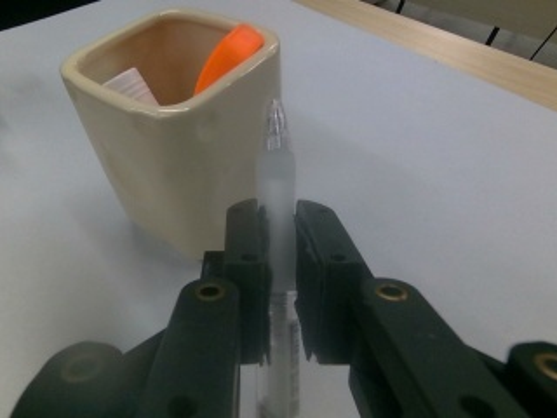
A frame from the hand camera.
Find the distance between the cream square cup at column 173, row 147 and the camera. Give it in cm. 15 cm
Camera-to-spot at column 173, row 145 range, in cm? 15 cm
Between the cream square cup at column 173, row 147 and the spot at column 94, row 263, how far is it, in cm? 11 cm
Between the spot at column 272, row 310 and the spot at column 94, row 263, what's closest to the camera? The spot at column 272, row 310
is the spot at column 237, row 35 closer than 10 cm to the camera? No
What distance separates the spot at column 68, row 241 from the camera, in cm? 23 cm
